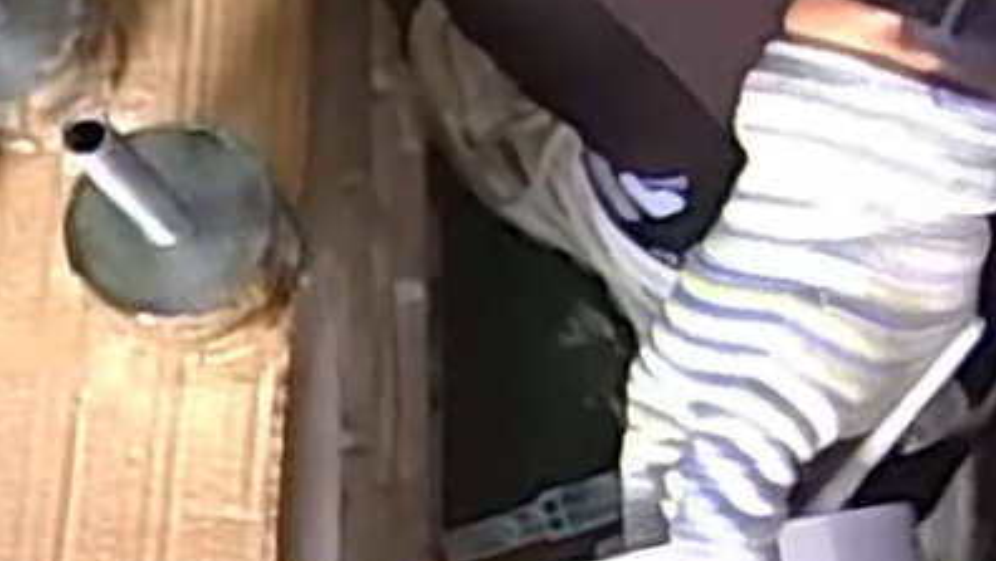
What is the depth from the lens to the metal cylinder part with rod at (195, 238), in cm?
57.9
